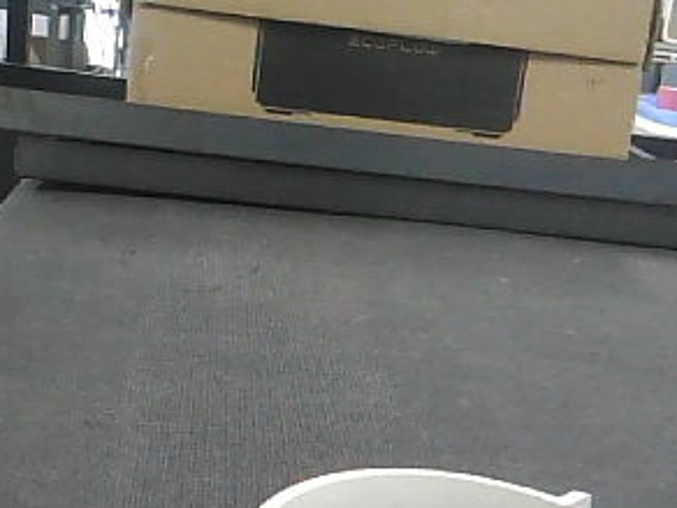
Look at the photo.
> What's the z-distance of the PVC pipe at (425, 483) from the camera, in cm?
48.4
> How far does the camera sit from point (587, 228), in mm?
1047
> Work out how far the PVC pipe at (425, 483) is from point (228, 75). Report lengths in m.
0.596
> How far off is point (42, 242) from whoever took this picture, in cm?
84.1
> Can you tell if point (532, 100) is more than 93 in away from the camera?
No.
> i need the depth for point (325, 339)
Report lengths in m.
0.701
